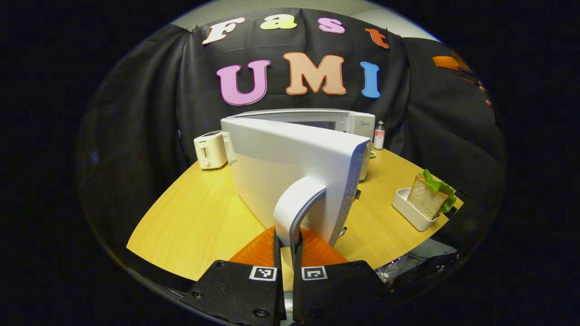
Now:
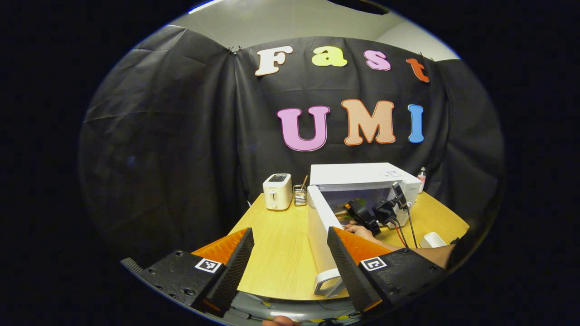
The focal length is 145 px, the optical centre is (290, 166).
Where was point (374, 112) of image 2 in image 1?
[320, 64]
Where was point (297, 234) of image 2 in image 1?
[225, 192]
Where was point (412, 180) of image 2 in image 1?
[363, 114]
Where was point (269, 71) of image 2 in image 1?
[216, 38]
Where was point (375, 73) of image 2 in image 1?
[327, 34]
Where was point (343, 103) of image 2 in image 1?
[285, 55]
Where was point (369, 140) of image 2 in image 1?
[314, 90]
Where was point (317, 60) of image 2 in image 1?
[266, 25]
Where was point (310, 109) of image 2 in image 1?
[249, 64]
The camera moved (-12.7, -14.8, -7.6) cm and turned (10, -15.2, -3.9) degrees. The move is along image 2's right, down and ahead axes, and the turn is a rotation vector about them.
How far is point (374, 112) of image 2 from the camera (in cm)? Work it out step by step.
Same point in image 1: (320, 64)
Lens distortion: too large to triangulate
Estimated depth ≈ 72.3 cm
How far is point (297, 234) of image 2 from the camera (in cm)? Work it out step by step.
Same point in image 1: (225, 192)
Lens distortion: too large to triangulate
Estimated depth ≈ 52.0 cm
